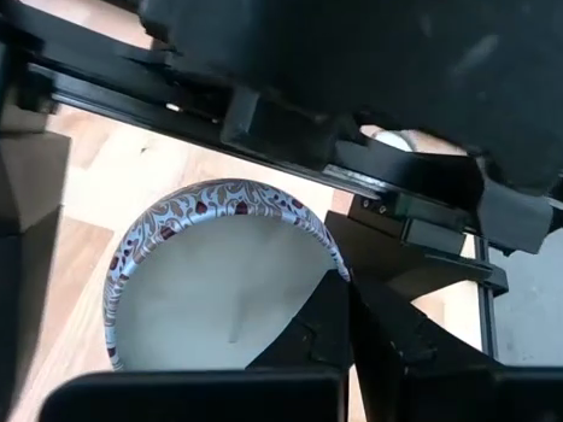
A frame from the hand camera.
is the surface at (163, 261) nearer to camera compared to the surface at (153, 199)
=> yes
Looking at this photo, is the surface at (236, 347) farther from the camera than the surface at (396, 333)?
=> yes
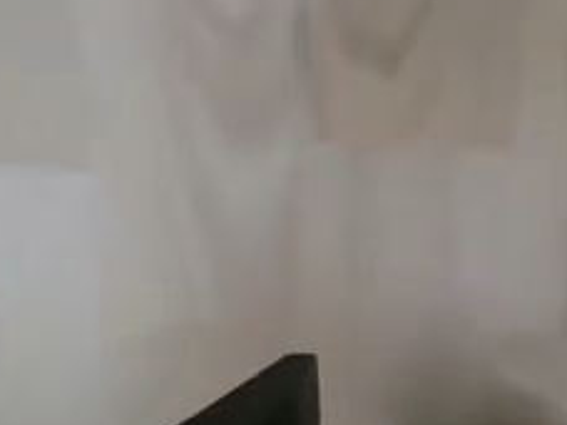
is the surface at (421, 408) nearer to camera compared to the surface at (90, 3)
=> no
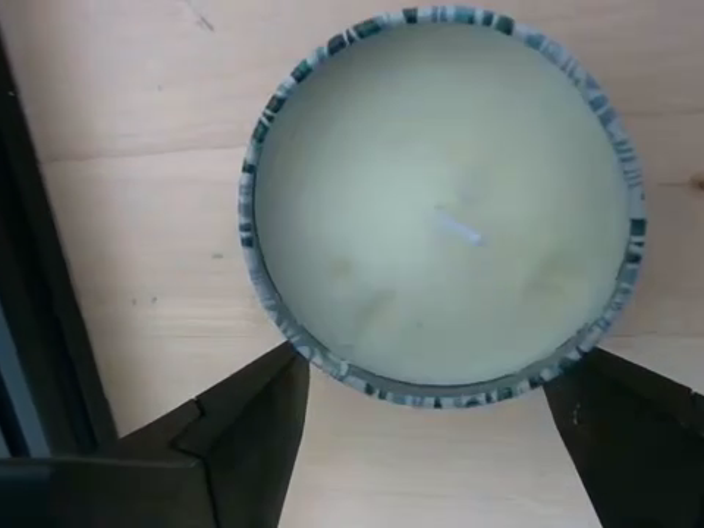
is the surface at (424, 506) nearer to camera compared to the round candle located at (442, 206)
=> no
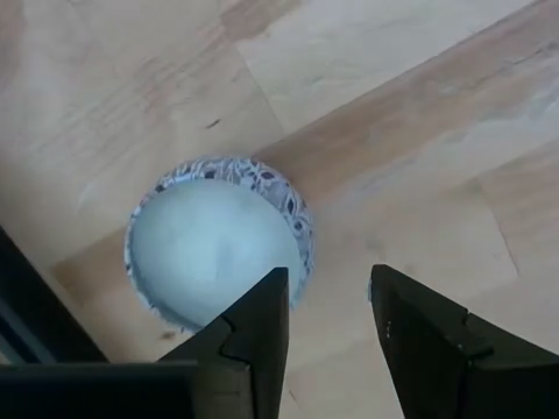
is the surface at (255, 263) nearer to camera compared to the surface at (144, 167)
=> yes
